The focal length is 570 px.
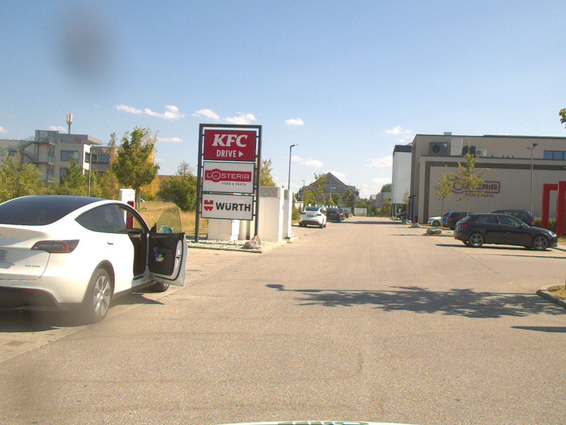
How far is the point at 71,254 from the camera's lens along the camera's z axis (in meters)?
7.13

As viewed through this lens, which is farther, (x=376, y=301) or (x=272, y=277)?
(x=272, y=277)

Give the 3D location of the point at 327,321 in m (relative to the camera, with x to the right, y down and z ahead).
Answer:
(0.63, 1.45, 7.99)

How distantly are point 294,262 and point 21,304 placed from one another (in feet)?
33.3

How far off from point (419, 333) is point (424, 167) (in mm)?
54908

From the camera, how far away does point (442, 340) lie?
266 inches

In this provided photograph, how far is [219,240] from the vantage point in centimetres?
2276

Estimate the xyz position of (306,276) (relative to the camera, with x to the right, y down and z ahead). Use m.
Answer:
(0.53, 1.40, 13.14)

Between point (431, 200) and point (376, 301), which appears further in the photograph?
point (431, 200)

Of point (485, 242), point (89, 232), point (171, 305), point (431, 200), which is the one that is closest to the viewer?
point (89, 232)

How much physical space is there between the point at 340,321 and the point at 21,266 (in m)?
4.14

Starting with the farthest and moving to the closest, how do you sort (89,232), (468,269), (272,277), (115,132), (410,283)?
1. (115,132)
2. (468,269)
3. (272,277)
4. (410,283)
5. (89,232)

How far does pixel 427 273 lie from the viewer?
14.1 metres

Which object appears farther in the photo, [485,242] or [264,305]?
[485,242]

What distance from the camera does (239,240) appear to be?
23.5 metres

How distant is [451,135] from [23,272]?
200 ft

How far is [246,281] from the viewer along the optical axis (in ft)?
39.7

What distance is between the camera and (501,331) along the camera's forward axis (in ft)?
24.3

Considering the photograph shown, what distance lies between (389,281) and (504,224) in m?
13.6

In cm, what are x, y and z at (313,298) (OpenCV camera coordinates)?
(53, 143, 999)

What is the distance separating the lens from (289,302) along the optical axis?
373 inches

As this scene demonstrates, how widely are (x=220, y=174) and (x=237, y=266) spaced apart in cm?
707

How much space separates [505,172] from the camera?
59.0 m
